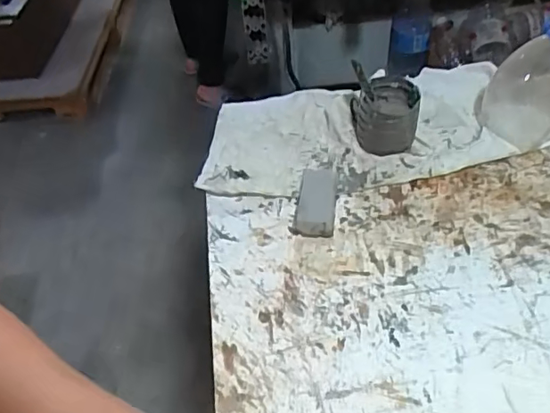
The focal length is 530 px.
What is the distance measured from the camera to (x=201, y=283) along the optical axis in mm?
1932

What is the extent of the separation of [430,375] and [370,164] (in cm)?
23.1

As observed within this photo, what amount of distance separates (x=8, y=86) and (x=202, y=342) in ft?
5.328

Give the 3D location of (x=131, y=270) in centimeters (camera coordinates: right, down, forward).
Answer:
(-54.8, 24.5, 202.0)

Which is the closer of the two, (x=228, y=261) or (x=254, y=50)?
(x=228, y=261)

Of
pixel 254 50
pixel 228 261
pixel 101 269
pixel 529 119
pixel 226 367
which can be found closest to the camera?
pixel 226 367

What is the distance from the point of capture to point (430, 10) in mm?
1482

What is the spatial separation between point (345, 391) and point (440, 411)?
2.74 inches

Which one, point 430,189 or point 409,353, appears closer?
point 409,353

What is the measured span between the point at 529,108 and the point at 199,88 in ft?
6.315

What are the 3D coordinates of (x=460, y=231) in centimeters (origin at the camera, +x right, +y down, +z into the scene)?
(17.4, 2.3, 50.3)

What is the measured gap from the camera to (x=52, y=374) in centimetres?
31.0

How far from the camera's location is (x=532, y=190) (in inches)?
20.92

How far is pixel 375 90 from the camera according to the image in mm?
586

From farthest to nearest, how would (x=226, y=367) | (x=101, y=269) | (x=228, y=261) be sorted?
(x=101, y=269), (x=228, y=261), (x=226, y=367)

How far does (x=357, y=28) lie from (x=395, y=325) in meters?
1.324

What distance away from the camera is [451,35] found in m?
1.551

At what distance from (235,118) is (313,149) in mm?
127

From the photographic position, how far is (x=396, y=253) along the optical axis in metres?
0.495

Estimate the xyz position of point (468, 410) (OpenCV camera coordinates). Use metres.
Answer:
(0.141, 0.149, 0.393)

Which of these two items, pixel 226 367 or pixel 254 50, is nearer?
pixel 226 367

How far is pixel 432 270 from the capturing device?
47.8 centimetres

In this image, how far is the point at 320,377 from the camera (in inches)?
16.34
